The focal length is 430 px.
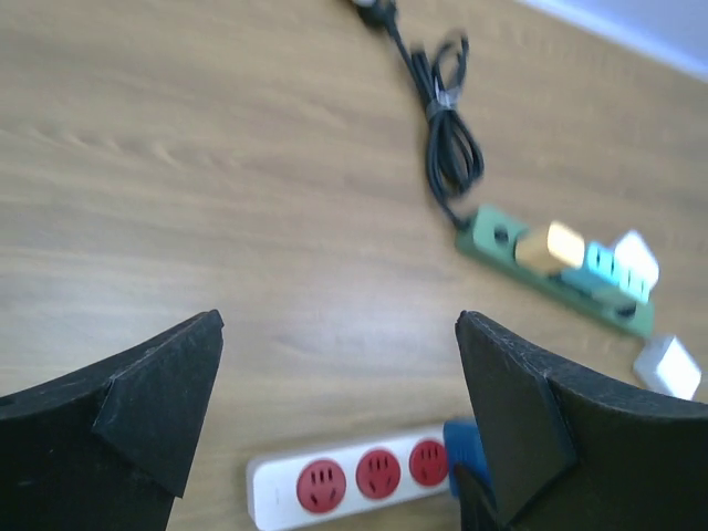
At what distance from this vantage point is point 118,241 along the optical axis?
31.6 cm

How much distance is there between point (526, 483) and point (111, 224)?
1.059ft

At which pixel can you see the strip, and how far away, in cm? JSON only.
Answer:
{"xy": [350, 478], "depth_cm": 31.3}

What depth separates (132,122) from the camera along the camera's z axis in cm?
33.7

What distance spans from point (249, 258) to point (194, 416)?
0.24 metres

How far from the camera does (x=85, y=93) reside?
32.8 cm

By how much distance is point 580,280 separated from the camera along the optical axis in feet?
1.33

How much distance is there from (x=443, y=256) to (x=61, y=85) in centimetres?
34.7

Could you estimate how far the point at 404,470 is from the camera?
0.33m

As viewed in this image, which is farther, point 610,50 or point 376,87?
point 610,50

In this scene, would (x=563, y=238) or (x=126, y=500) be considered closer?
(x=126, y=500)

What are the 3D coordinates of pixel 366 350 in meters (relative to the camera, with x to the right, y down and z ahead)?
(0.008, 0.067, 0.373)

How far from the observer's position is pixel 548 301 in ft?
1.52

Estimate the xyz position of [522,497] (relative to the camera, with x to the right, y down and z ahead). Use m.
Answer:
(0.036, 0.049, 0.094)

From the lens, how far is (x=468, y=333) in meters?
0.14

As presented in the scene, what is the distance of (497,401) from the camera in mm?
109

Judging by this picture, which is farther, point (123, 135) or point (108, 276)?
point (123, 135)

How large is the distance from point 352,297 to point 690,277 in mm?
485
